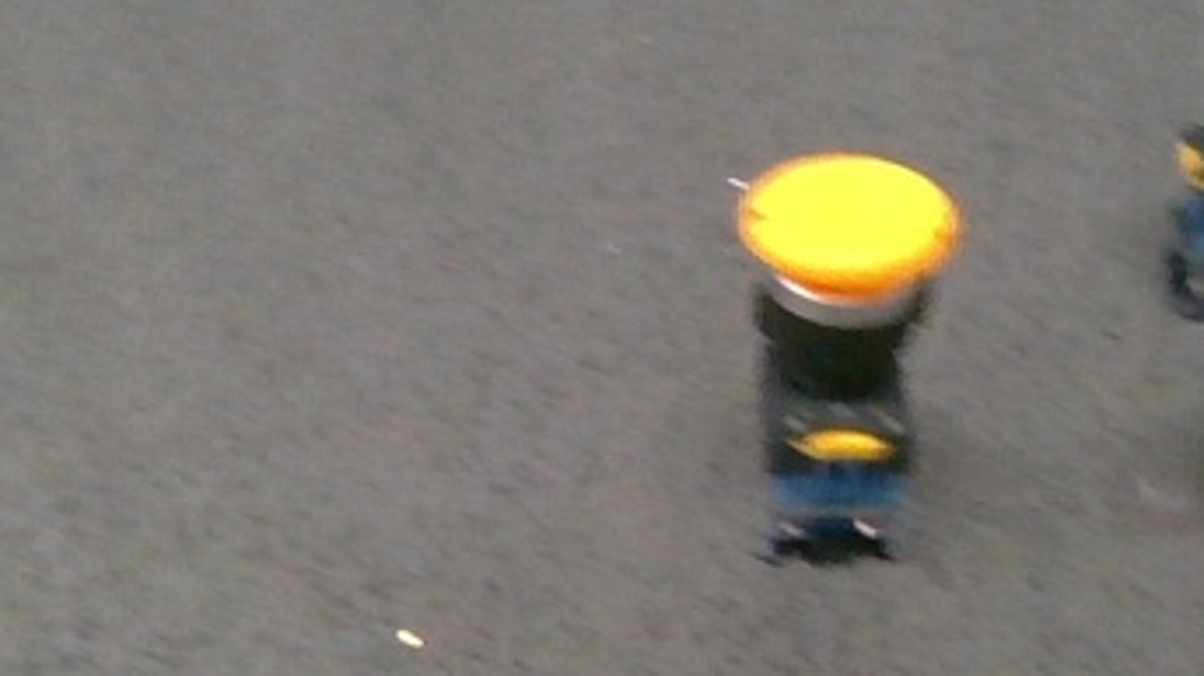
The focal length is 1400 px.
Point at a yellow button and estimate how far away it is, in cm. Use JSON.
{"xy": [855, 229], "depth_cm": 24.8}
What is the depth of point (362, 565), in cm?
29.0
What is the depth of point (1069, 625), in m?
0.270
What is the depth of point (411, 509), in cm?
30.2
